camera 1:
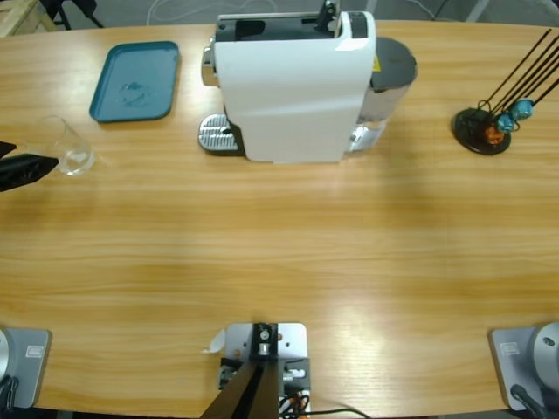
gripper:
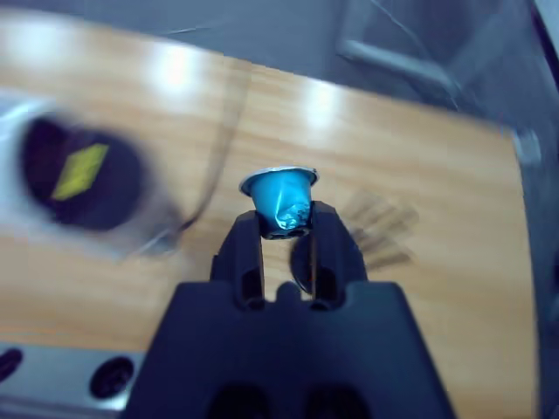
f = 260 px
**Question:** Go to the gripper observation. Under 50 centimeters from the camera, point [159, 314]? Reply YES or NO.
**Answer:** YES.

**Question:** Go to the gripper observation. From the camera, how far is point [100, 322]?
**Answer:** 33 centimeters.

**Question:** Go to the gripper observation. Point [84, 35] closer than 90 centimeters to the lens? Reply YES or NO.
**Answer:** YES.

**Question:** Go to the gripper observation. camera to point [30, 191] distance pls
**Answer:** 20 centimeters.

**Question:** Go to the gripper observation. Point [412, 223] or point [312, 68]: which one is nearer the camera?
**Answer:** Point [412, 223].

